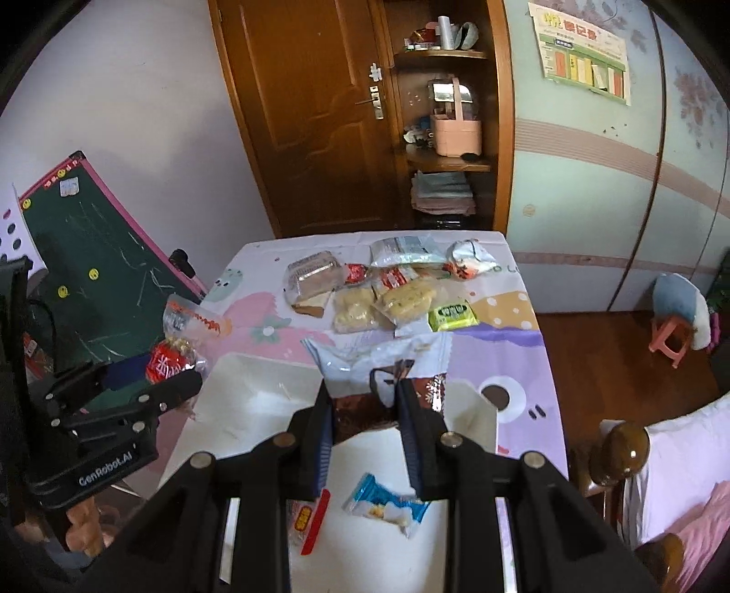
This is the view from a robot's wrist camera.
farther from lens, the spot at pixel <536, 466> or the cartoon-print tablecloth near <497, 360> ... The cartoon-print tablecloth near <497, 360>.
